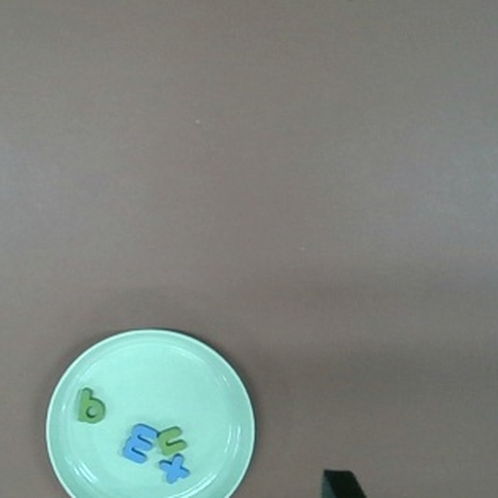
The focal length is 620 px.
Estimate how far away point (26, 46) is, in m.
0.588
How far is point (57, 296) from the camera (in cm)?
60.4
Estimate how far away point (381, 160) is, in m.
0.602
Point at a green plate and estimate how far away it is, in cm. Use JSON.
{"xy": [162, 381], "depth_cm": 60.7}
